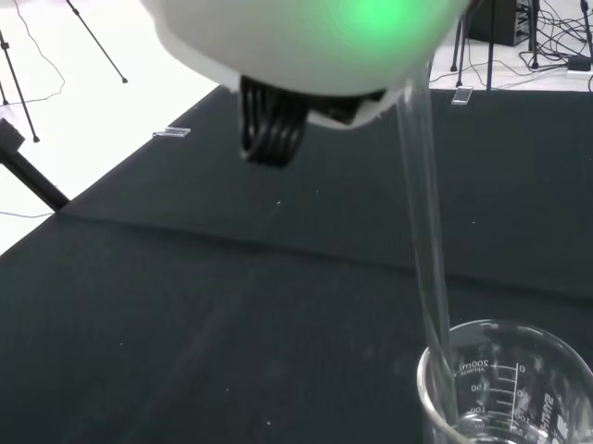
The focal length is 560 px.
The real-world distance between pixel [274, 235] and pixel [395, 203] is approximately 11.2 cm.
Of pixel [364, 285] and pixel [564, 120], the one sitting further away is pixel [564, 120].
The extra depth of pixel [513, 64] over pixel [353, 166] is 203.1 cm.
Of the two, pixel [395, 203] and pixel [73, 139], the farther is pixel [73, 139].
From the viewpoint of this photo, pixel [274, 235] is 49.7 cm away.
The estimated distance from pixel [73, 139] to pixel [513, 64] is 204.4 cm.
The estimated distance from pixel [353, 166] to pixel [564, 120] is 22.3 cm.
